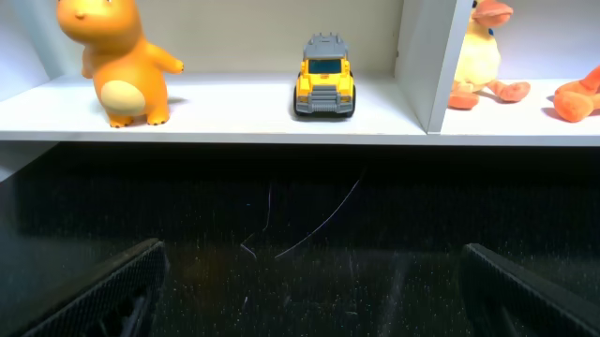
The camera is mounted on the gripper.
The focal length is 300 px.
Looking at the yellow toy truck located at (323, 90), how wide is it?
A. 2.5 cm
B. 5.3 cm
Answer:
B.
